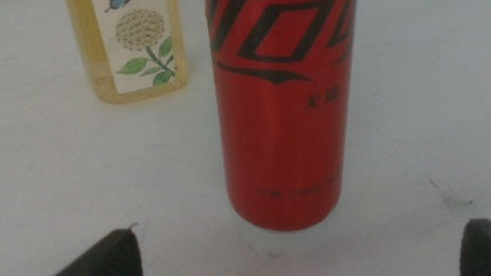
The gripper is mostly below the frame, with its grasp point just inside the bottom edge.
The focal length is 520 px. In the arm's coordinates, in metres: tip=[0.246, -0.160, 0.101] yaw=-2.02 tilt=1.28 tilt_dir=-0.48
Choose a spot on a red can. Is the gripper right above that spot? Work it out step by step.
Red can: at (280, 73)
Where the gripper would land: below the picture
Offset right in the picture ≈ -0.003 m
Offset up in the picture ≈ 0.085 m
Picture right, in the arm's axes = (cos(yaw), sin(yaw)) = (cos(-2.02), sin(-2.02)) = (-0.434, -0.901)
Picture up, in the arm's axes = (-sin(yaw), cos(yaw)) = (0.901, -0.434)
Move = offset right * picture right + offset up * picture up = -0.003 * (-0.434, -0.901) + 0.085 * (0.901, -0.434) = (0.078, -0.034) m
Target = tip + move = (0.246, -0.160) + (0.078, -0.034) = (0.324, -0.194) m
Length of the move = sqrt(0.078^2 + (-0.034)^2) = 0.085 m
Lined up (within 0.02 m)? 0.085 >= 0.02, so no
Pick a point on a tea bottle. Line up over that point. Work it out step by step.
Tea bottle: at (123, 7)
Where the gripper would land: below the picture
Offset right in the picture ≈ -0.088 m
Offset up in the picture ≈ 0.199 m
Picture right, in the arm's axes = (cos(yaw), sin(yaw)) = (cos(-2.02), sin(-2.02)) = (-0.434, -0.901)
Picture up, in the arm's axes = (-sin(yaw), cos(yaw)) = (0.901, -0.434)
Move = offset right * picture right + offset up * picture up = -0.088 * (-0.434, -0.901) + 0.199 * (0.901, -0.434) = (0.217, -0.007) m
Target = tip + move = (0.246, -0.160) + (0.217, -0.007) = (0.463, -0.167) m
Length of the move = sqrt(0.217^2 + (-0.007)^2) = 0.217 m
Lined up before moving (within 0.02 m)? 0.217 >= 0.02, so no
